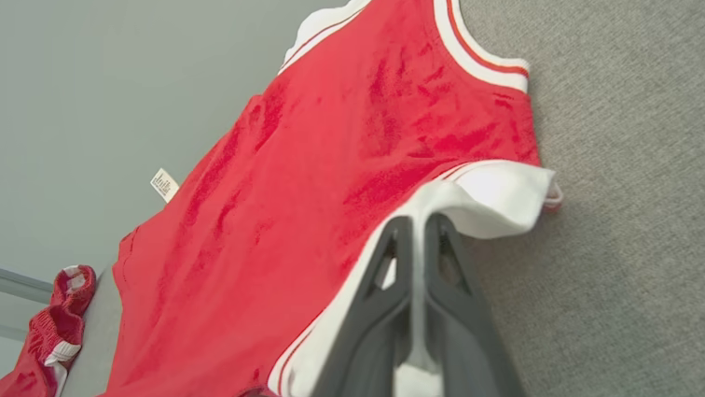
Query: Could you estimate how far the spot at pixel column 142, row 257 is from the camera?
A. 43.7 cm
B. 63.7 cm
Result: A
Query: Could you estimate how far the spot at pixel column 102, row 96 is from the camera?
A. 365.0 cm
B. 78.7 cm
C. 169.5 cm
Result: B
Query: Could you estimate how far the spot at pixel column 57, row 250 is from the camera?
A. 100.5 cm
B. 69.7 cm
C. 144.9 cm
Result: A
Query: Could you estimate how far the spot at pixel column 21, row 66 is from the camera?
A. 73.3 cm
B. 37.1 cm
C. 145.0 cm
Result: A
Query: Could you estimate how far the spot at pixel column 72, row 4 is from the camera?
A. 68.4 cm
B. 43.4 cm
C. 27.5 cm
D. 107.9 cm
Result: A
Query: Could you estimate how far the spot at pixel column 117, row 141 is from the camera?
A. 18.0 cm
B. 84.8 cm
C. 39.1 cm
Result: B
